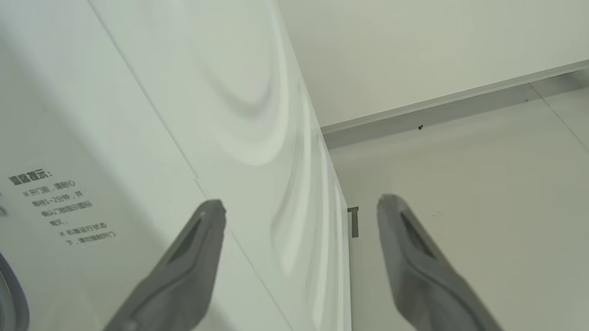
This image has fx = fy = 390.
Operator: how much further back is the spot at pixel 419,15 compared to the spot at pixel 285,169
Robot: Close to 0.320 m.
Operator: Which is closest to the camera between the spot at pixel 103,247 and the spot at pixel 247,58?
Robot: The spot at pixel 103,247 is in front.
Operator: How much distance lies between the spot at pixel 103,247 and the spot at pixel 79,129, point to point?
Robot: 0.070 m or so.
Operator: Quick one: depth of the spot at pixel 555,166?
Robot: The depth is 0.693 m.
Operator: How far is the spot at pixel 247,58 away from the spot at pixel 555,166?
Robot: They're about 0.634 m apart.
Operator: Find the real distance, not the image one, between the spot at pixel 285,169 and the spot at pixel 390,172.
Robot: Looks like 0.490 m.
